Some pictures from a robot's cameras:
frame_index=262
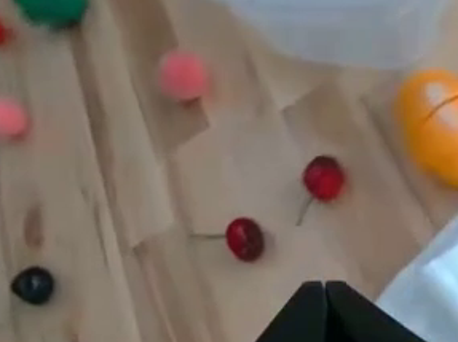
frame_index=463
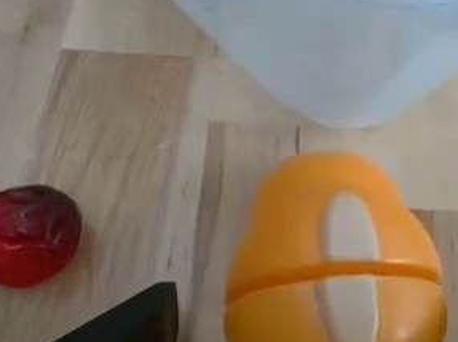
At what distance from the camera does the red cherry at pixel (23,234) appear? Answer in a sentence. The camera depth at the red cherry at pixel (23,234) is 113 mm.
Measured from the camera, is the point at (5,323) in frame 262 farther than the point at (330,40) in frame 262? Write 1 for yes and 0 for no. 1
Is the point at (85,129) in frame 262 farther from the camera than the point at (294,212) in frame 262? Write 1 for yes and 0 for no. 1
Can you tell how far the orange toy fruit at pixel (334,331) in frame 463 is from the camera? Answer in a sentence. Measured from the camera, the orange toy fruit at pixel (334,331) in frame 463 is 82 mm away.
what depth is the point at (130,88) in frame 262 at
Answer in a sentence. The camera depth at the point at (130,88) in frame 262 is 391 mm.
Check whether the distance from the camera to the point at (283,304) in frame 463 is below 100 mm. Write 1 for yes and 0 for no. 1
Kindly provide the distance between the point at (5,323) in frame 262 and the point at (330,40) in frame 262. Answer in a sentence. distance from the point at (5,323) in frame 262 to the point at (330,40) in frame 262 is roughly 282 mm
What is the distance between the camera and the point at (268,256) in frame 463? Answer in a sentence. Seen from the camera, the point at (268,256) in frame 463 lies at a depth of 93 mm.
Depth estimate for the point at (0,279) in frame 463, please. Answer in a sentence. From the lens, the point at (0,279) in frame 463 is about 114 mm away.
